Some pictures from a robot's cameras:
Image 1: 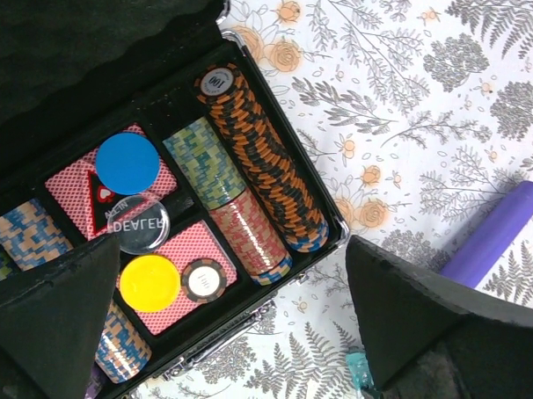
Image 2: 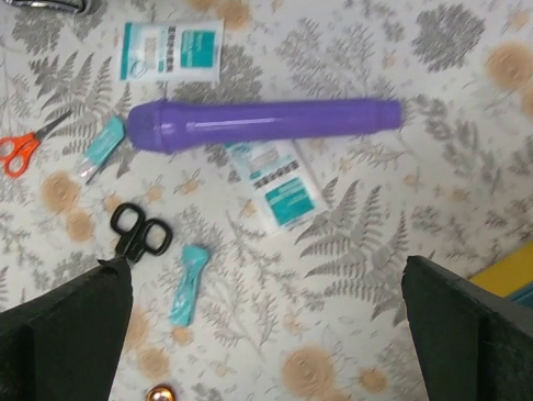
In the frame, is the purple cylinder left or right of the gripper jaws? Left
